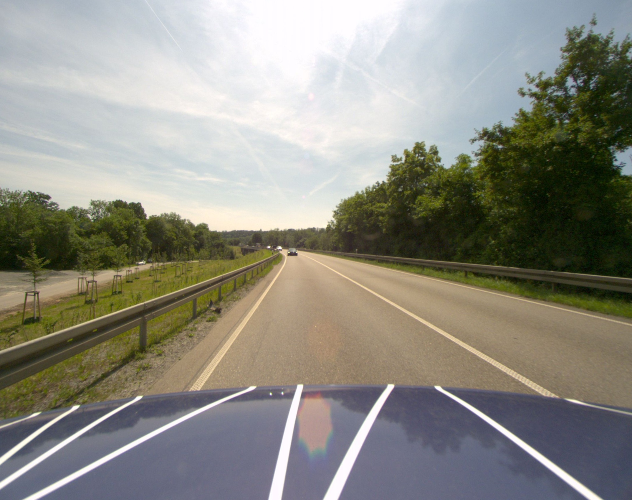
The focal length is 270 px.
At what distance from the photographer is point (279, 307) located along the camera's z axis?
7508 millimetres

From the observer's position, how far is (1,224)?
5516 cm

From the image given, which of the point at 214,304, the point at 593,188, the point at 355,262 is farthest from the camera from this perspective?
the point at 355,262

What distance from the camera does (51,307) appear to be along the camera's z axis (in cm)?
1909

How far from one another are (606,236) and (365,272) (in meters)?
9.97

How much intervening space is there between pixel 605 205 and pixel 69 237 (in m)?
79.8

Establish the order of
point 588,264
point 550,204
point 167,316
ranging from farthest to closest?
point 550,204
point 588,264
point 167,316

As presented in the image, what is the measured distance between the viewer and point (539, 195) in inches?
473

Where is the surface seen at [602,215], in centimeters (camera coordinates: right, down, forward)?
(974, -115, 979)

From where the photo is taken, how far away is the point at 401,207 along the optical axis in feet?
75.0

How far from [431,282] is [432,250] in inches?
362

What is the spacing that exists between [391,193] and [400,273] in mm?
10067

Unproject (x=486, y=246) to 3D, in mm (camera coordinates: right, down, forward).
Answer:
(9423, -170, 15554)

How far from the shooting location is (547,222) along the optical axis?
11.6m

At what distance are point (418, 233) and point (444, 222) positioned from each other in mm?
3587

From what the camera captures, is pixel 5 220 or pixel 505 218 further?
pixel 5 220

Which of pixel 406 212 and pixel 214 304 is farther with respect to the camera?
pixel 406 212

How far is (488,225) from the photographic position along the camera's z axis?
15830 millimetres

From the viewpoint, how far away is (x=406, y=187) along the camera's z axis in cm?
2338

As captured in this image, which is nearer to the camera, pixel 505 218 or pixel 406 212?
pixel 505 218

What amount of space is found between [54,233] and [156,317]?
74.3 m

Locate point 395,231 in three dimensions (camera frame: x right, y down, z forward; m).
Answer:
(7.92, -1.79, 27.54)

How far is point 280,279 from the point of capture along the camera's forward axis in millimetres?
14258
